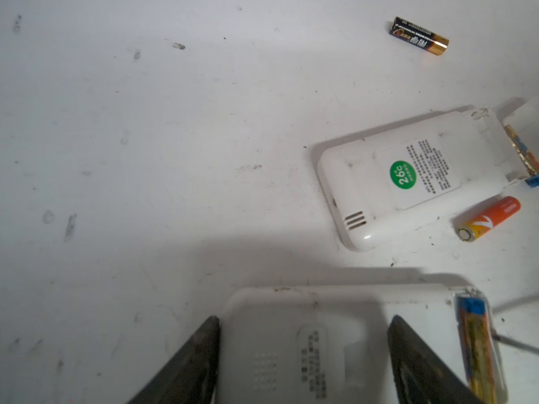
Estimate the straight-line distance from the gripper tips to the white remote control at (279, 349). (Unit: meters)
0.011 m
